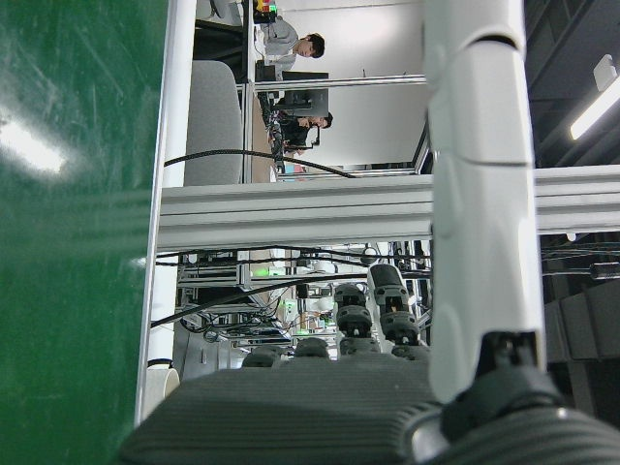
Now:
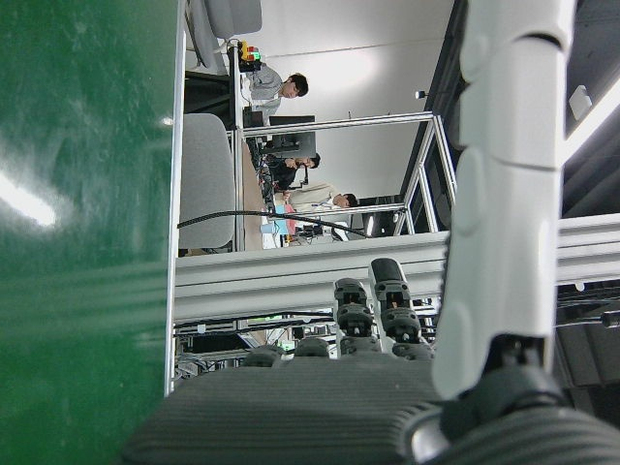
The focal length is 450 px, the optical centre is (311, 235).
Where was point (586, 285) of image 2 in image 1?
[578, 235]
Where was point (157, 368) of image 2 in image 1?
[137, 274]
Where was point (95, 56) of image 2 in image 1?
out of view
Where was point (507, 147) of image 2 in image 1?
moved
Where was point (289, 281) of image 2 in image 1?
[279, 215]
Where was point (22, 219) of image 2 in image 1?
out of view
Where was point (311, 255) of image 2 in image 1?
[303, 191]
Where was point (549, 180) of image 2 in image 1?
moved
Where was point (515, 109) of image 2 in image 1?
moved
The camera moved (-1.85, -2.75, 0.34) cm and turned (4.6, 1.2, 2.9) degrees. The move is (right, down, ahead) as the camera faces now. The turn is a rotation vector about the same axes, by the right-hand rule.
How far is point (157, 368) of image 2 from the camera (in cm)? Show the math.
In image 1: (137, 274)
Lens distortion: small
Corrected for the turn = (137, 274) rotated by (-4.6, -1.2, -2.9) degrees = (127, 320)
Shift in y = 320 - 368 = -48 px
Pixels from centre = 320 - 235 = 85 px
Depth = (focal length * move down - pixels from centre * move ahead) / shift = (450 * (-2.75) - 85 * 0.34) / (-48) = (-1237.5 - 28.9) / (-48) = -1266.4 / (-48) = 26.4 cm
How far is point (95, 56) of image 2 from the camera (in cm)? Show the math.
In image 1: out of view, so can't triangulate
Depth ≈ 21.0 cm
